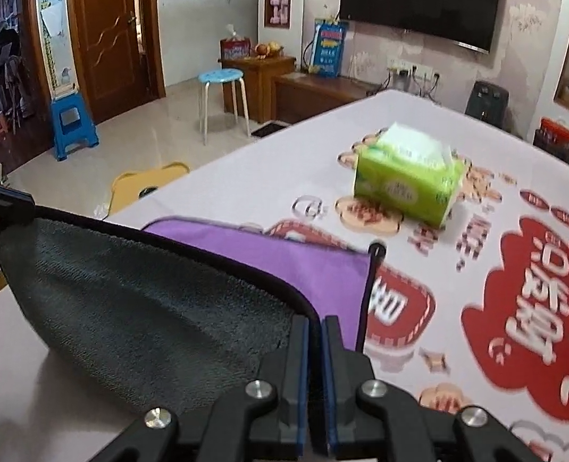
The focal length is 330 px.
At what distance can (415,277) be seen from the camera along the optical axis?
1.112 ft

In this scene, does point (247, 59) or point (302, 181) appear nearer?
point (302, 181)

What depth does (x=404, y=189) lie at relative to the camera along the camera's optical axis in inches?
15.64

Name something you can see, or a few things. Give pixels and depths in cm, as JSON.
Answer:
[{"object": "towel", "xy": [291, 257], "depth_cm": 35.6}]

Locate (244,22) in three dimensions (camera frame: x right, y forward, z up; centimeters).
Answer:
(-54.4, 337.1, 254.8)

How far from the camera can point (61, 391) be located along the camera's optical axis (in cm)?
22.8

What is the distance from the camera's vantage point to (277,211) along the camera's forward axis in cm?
42.6

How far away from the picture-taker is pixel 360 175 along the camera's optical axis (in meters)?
0.430

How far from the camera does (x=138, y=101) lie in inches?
120.74

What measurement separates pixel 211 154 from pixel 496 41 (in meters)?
1.984

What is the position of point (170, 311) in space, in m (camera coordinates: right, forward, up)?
(-0.060, 0.159, -0.041)

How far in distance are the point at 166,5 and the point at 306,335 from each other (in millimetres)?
3697

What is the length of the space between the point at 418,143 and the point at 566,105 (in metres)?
1.712

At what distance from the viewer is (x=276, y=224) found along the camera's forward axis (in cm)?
40.8

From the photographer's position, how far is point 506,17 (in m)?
1.272

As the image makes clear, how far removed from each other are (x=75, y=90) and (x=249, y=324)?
9.404 feet

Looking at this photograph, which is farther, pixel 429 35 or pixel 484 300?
pixel 429 35

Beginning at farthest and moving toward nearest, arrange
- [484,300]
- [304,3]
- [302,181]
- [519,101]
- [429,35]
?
[304,3]
[429,35]
[519,101]
[302,181]
[484,300]
